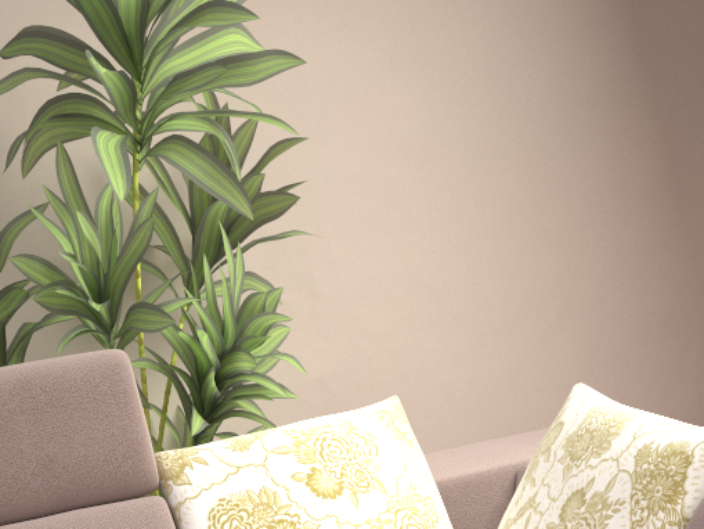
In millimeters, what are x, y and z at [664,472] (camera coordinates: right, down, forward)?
(475, 302, 1914)

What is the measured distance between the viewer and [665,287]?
3.75 metres

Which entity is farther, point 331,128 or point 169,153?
point 331,128

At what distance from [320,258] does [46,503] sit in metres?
1.33

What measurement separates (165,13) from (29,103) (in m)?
0.54

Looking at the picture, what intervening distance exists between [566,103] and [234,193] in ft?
4.59

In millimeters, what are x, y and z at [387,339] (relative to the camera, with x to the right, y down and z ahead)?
(95, 193, 3446)

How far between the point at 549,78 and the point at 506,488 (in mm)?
1395

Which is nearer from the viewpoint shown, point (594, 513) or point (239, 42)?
point (594, 513)

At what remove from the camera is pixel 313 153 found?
3.37 metres

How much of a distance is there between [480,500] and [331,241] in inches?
41.6

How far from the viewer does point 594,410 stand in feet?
7.11

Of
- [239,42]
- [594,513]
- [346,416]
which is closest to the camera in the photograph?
[594,513]

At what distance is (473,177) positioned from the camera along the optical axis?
3.53m

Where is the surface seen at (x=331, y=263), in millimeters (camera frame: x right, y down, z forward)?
(-53, 2, 3389)

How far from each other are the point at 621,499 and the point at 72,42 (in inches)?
51.0

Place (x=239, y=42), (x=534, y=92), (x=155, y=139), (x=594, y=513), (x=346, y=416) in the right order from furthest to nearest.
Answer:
(x=534, y=92) > (x=155, y=139) > (x=239, y=42) > (x=346, y=416) > (x=594, y=513)

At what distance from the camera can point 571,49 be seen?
3.62 m

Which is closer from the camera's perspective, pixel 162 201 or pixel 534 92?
pixel 162 201

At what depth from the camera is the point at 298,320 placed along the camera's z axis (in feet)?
11.0

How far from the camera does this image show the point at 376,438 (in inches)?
93.2

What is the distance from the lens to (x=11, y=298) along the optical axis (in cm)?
256

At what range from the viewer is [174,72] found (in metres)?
2.66
